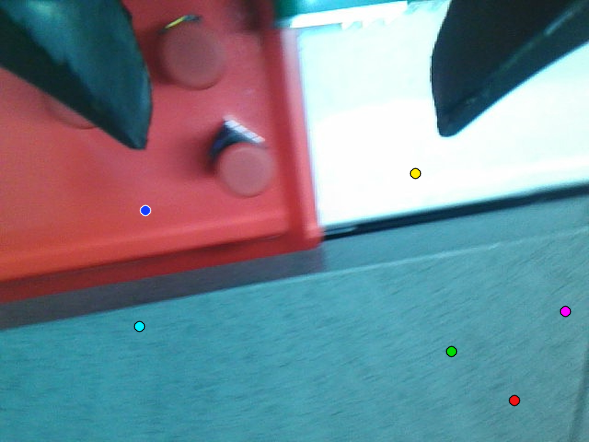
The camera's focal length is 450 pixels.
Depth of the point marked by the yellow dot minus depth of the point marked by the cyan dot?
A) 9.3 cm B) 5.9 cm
A) 9.3 cm

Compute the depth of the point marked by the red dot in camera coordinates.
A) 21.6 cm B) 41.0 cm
B) 41.0 cm

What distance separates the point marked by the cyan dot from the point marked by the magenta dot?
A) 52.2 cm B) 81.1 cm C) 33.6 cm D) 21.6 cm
C) 33.6 cm

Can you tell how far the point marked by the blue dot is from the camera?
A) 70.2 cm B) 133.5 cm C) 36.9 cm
C) 36.9 cm

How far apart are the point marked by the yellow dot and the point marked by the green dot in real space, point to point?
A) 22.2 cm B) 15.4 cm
B) 15.4 cm

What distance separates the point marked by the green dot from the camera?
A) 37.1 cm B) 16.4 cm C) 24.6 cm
A) 37.1 cm

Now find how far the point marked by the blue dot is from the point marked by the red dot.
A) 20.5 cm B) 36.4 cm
B) 36.4 cm

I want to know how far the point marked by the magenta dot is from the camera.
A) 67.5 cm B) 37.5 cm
B) 37.5 cm

